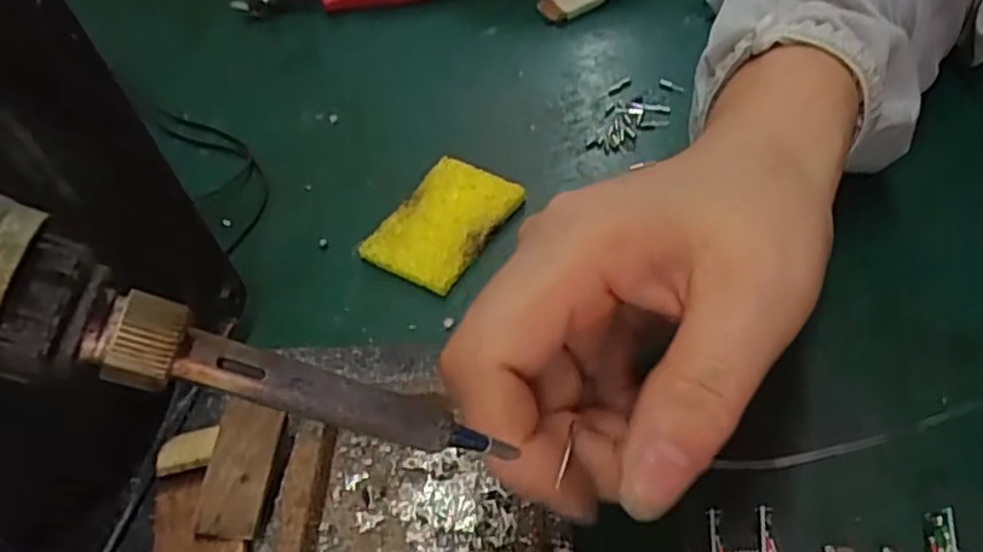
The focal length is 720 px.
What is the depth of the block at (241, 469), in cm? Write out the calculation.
Endpoints: (257, 405), (222, 540)
Physical size ≈ 3.9 cm
Apparent size = √((257 − 222)² + (540 − 405)²) = 139 px
Depth = focal length × physical size ÷ apparent size = 720 × 3.9 ÷ 139 = 20.2 cm
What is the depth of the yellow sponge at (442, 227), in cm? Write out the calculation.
Endpoints: (487, 170), (398, 276)
Physical size ≈ 5.3 cm
Apparent size = √((487 − 398)² + (276 − 170)²) = 138 px
Depth = focal length × physical size ÷ apparent size = 720 × 5.3 ÷ 138 = 27.7 cm
